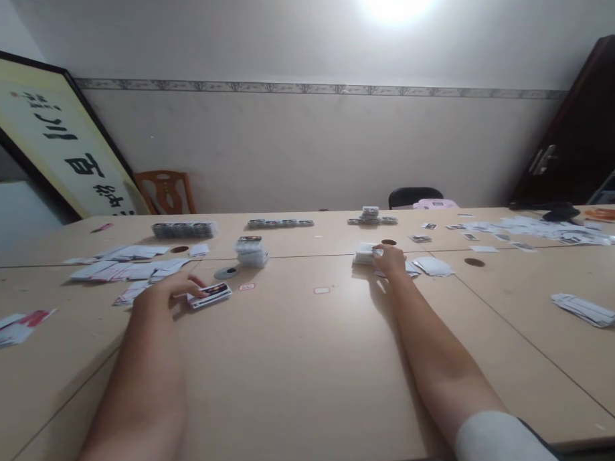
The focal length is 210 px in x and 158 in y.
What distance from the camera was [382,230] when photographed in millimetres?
853

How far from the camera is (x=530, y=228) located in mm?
813

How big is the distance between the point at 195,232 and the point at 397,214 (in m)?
0.901

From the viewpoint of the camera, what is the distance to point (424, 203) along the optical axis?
5.037 ft

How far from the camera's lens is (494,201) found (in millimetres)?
2161

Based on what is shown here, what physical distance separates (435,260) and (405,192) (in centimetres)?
121.7

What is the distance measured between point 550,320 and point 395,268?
0.335m

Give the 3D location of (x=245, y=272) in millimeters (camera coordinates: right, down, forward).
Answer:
(-169, 157, 611)

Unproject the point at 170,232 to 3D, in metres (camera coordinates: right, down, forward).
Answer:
(-0.499, 0.013, 0.848)

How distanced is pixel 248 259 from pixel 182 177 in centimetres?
197.5

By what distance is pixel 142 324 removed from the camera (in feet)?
1.087

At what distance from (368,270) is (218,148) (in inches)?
87.08

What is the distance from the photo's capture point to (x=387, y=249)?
0.491 meters

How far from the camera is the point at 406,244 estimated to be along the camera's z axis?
0.713 meters

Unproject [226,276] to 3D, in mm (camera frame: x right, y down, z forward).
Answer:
(-216, 166, 598)

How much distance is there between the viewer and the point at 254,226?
37.05 inches

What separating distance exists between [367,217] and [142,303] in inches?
31.34

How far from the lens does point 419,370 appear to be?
26.4 cm
